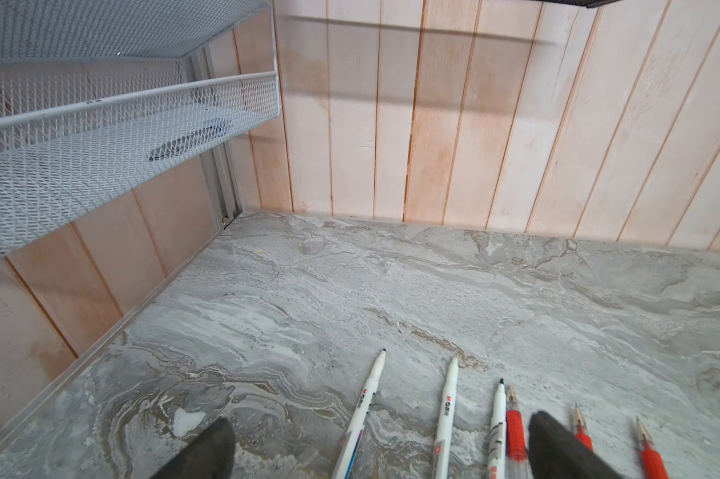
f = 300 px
* **range to the red-gripped pen seen at (654, 468):** 19.0 centimetres
* **gripper tip distance to the white pen seen at (497, 422):** 15.2 centimetres
* **the red-gripped pen seen at (654, 468) in-plane end effector correction:** Right by 17.4 centimetres and down by 11.1 centimetres
